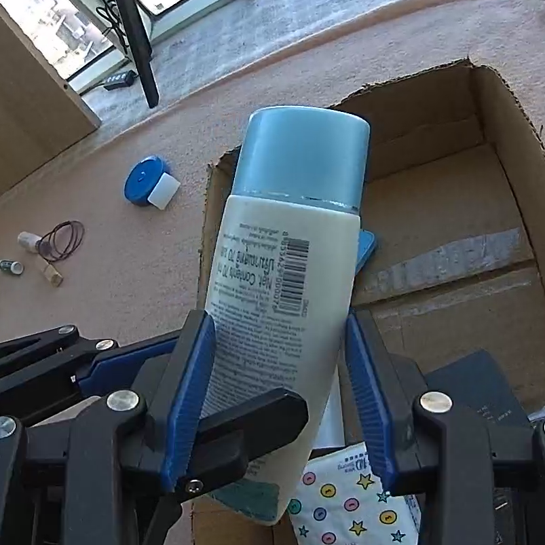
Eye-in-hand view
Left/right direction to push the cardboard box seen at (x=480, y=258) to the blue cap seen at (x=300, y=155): left.
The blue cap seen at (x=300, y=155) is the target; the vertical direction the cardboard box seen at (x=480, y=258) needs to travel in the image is up.
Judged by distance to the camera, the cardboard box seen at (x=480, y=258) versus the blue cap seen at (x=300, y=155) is farther.
